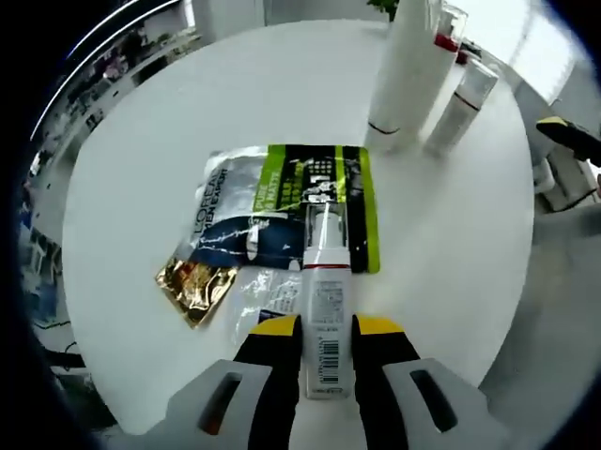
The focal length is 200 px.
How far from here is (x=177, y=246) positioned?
0.140 m

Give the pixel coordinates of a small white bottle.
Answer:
(327, 281)

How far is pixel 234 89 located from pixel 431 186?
310 mm

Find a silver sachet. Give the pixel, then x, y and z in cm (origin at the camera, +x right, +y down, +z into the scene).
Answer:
(225, 211), at (-7.7, -1.6, 14.9)

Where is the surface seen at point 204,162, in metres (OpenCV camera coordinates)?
(-0.120, -0.071, 0.173)

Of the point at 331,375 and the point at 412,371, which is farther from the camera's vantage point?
the point at 331,375

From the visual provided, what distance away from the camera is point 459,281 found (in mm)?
135

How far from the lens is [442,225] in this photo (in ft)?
0.505

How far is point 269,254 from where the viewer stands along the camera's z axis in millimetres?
138

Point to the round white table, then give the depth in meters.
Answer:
(452, 234), 0.151 meters

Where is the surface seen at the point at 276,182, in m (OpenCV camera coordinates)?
(-0.036, -0.041, 0.160)

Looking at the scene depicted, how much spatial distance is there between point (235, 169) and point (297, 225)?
0.277 feet

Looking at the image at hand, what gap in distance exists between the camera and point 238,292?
129 mm

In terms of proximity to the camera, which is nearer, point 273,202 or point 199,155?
point 273,202

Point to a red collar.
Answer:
[447, 42]

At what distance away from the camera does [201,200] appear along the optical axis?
156 mm

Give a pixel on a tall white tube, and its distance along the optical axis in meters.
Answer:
[404,71], 0.093 meters

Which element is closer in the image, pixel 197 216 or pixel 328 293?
pixel 328 293

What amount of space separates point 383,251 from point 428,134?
0.567ft

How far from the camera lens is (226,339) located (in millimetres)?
116

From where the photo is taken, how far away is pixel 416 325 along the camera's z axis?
0.404ft

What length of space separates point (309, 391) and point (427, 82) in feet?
0.792

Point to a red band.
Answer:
[459, 98]
